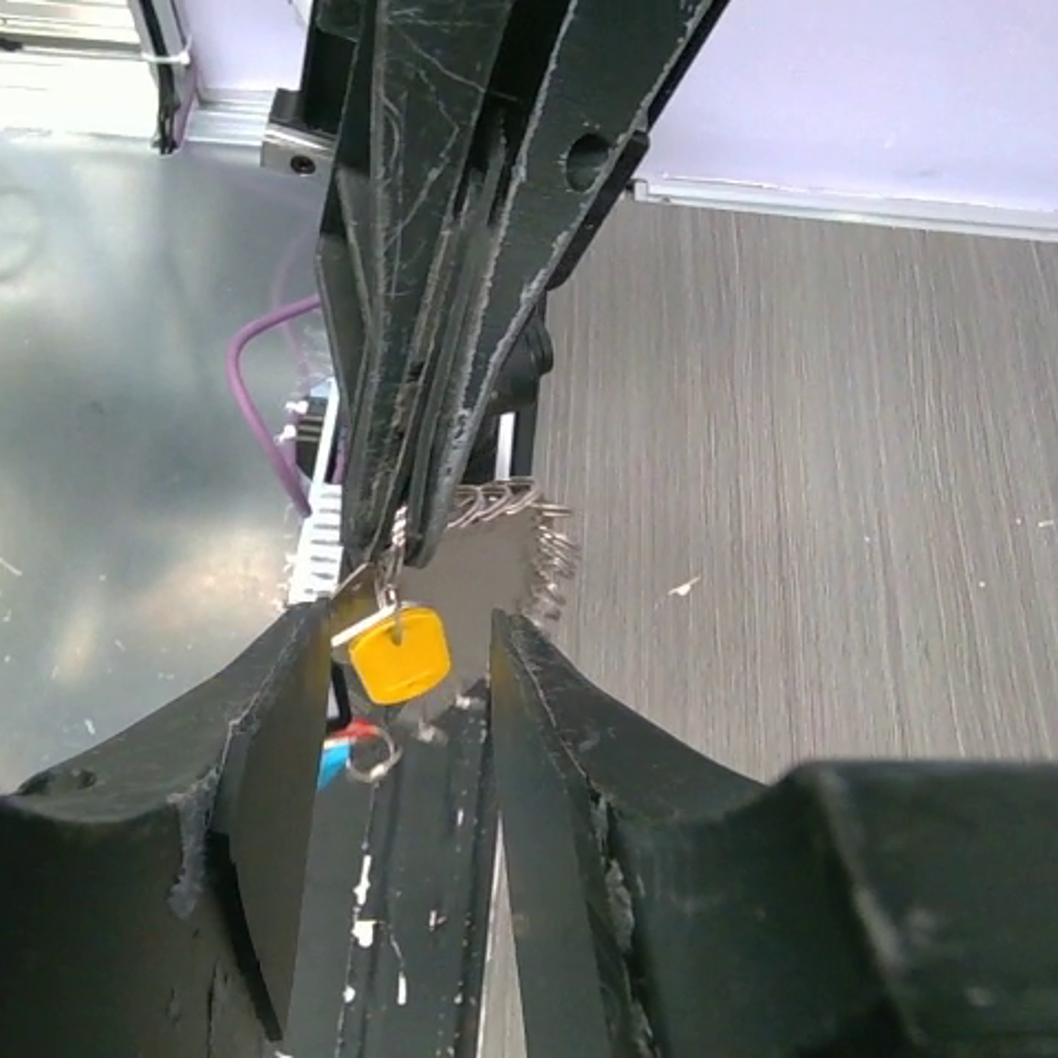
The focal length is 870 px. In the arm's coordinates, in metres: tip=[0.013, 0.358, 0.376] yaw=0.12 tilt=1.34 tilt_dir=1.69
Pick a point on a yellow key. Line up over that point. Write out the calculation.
Yellow key: at (402, 666)
Going straight down, the gripper lands at: (410, 699)
Gap right in the picture ≈ -0.001 m
Gap up in the picture ≈ 0.006 m
Picture right, in the arm's axes = (cos(yaw), sin(yaw)) = (cos(0.12), sin(0.12)) = (0.993, 0.120)
Picture up, in the arm's axes = (-sin(yaw), cos(yaw)) = (-0.120, 0.993)
Move = gap right * picture right + gap up * picture up = -0.001 * (0.993, 0.120) + 0.006 * (-0.120, 0.993) = (-0.002, 0.006) m
Goal = tip + move = (0.013, 0.358) + (-0.002, 0.006) = (0.011, 0.364) m
Length of the move = sqrt((-0.002)^2 + 0.006^2) = 0.006 m
Lined up already (within 0.02 m)? 0.006 < 0.02, so yes
